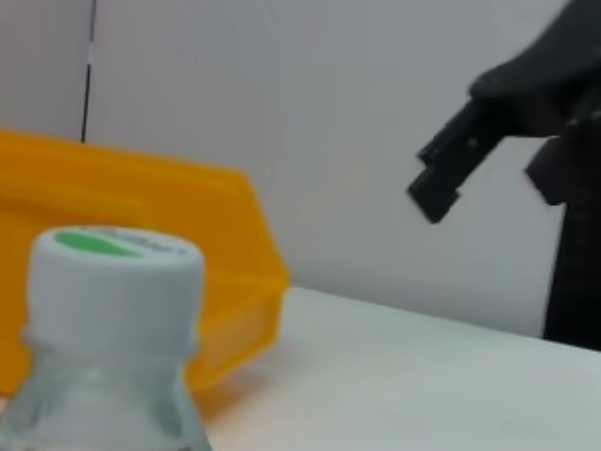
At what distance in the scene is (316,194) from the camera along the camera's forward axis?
3.175 ft

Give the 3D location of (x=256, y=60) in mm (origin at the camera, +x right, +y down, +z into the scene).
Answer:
(-35, -130, 965)

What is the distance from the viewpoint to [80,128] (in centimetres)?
101.0

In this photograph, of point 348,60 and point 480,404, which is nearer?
point 480,404

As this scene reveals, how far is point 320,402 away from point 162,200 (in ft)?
0.49

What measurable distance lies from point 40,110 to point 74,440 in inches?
29.59

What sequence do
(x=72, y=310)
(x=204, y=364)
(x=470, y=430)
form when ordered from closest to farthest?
(x=72, y=310)
(x=204, y=364)
(x=470, y=430)

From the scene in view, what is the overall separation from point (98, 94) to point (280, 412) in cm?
43.8

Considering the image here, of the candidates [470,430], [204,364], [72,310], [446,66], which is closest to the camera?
[72,310]

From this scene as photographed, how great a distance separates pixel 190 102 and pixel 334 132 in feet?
0.40

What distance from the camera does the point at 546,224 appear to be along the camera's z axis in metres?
0.92

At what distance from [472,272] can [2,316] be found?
16.91 inches

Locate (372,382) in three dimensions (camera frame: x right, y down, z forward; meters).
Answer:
(0.044, 0.095, 0.731)

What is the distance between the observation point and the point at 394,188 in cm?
94.8

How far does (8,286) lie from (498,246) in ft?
1.43

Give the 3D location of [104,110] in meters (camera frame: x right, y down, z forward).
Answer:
(-0.162, -0.095, 1.011)

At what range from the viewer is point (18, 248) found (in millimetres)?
604

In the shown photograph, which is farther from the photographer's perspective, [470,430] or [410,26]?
[410,26]

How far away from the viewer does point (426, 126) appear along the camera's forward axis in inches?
36.73

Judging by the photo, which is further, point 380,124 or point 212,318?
point 380,124

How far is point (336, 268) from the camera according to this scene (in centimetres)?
97.3

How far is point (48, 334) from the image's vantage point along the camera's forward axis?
0.703ft

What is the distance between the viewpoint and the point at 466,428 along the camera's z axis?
673 millimetres
